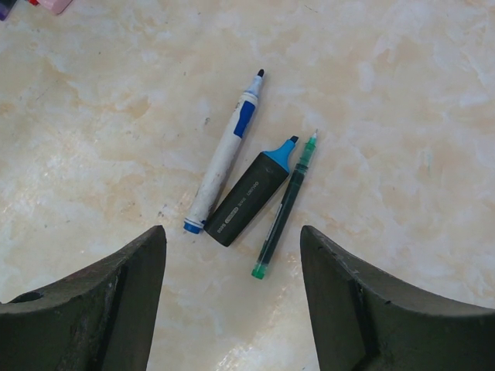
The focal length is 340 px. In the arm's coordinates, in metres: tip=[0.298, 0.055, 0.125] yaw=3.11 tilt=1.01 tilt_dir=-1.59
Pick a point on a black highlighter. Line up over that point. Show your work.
Black highlighter: pixel (265, 174)
Spot straight below the gripper: (236, 234)
Offset right in the picture ~ 0.022 m
Offset up in the picture ~ 0.045 m
Picture right, in the arm's axes = (cos(yaw), sin(yaw)) = (cos(3.11), sin(3.11)) = (-1.000, 0.032)
Picture up, in the arm's axes = (-sin(yaw), cos(yaw)) = (-0.032, -1.000)
Move = offset right * picture right + offset up * picture up = 0.022 * (-1.000, 0.032) + 0.045 * (-0.032, -1.000) = (-0.023, -0.044) m
New position = tip + move = (0.298, 0.055) + (-0.023, -0.044) = (0.275, 0.011) m
Distance to move = sqrt((-0.023)**2 + (-0.044)**2) = 0.050 m
Lined up before the move (within 0.02 m)? 0.050 >= 0.02, so no
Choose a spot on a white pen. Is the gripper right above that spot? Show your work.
White pen: pixel (211, 185)
Spot straight below the gripper: (236, 234)
Offset right in the picture ~ -0.019 m
Offset up in the picture ~ 0.036 m
Picture right, in the arm's axes = (cos(yaw), sin(yaw)) = (cos(3.11), sin(3.11)) = (-1.000, 0.032)
Picture up, in the arm's axes = (-sin(yaw), cos(yaw)) = (-0.032, -1.000)
Move = offset right * picture right + offset up * picture up = -0.019 * (-1.000, 0.032) + 0.036 * (-0.032, -1.000) = (0.018, -0.037) m
New position = tip + move = (0.298, 0.055) + (0.018, -0.037) = (0.316, 0.018) m
Distance to move = sqrt(0.018**2 + (-0.037)**2) = 0.041 m
Lined up (within 0.02 m)? 0.041 >= 0.02, so no
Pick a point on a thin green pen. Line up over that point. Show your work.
Thin green pen: pixel (298, 177)
Spot straight below the gripper: (236, 234)
Offset right in the picture ~ 0.047 m
Offset up in the picture ~ 0.043 m
Picture right, in the arm's axes = (cos(yaw), sin(yaw)) = (cos(3.11), sin(3.11)) = (-1.000, 0.032)
Picture up, in the arm's axes = (-sin(yaw), cos(yaw)) = (-0.032, -1.000)
Move = offset right * picture right + offset up * picture up = 0.047 * (-1.000, 0.032) + 0.043 * (-0.032, -1.000) = (-0.048, -0.041) m
New position = tip + move = (0.298, 0.055) + (-0.048, -0.041) = (0.250, 0.014) m
Distance to move = sqrt((-0.048)**2 + (-0.041)**2) = 0.063 m
Lined up before the move (within 0.02 m)? 0.063 >= 0.02, so no
